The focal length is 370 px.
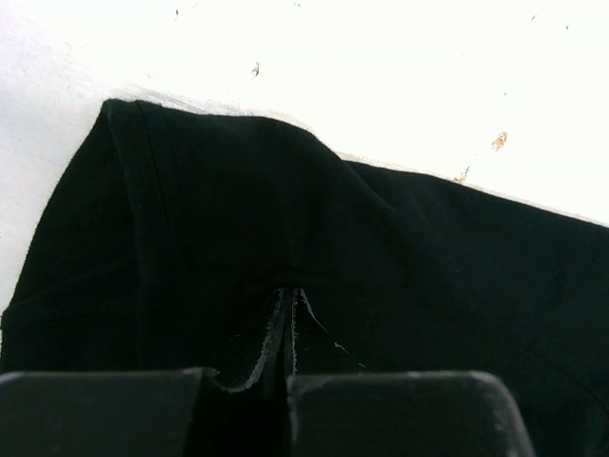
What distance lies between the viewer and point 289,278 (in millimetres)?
139

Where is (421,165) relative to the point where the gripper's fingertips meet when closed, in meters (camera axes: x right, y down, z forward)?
(0.054, -0.052, 0.005)

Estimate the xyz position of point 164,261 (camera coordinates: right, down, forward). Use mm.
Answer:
(-51, 10, 129)

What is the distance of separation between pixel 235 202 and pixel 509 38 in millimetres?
131

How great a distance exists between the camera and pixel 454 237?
151 millimetres

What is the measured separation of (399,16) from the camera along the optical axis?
0.470 ft

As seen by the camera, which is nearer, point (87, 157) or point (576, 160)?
point (87, 157)

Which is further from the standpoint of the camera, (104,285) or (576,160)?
(576,160)

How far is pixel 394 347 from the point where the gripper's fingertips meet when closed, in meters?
0.05

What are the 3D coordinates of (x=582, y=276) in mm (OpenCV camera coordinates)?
(122, 20, 164)

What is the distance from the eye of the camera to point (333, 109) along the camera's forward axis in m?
0.14

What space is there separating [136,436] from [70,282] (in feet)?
0.40

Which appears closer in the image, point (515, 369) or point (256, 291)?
point (256, 291)

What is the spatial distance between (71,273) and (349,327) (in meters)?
0.10

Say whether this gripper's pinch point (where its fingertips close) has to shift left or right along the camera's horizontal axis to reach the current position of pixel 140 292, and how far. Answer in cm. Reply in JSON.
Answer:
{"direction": "left", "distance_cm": 5.2}

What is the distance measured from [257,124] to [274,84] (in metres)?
0.02

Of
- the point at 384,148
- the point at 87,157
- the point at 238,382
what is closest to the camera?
the point at 238,382

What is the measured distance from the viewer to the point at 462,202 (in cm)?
15.4

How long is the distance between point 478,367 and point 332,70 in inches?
5.38

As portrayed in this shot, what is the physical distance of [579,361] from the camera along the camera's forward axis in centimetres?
16.6

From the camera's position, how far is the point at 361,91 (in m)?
0.14

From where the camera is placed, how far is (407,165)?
15.3cm

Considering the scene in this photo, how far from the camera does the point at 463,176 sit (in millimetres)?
158

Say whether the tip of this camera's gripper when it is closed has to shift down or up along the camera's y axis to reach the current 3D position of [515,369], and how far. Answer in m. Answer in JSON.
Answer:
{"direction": "down", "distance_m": 0.036}

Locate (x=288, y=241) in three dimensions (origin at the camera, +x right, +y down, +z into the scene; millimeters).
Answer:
(-8, 4, 137)

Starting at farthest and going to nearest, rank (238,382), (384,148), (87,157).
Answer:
(384,148) → (87,157) → (238,382)
